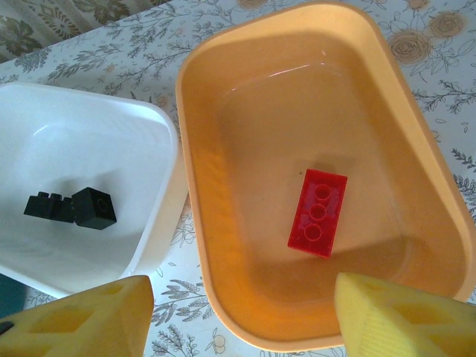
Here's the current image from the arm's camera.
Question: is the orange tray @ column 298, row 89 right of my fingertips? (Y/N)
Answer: Y.

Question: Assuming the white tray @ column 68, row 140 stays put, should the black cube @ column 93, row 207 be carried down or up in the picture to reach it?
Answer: up

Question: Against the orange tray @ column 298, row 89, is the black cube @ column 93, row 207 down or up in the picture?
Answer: down

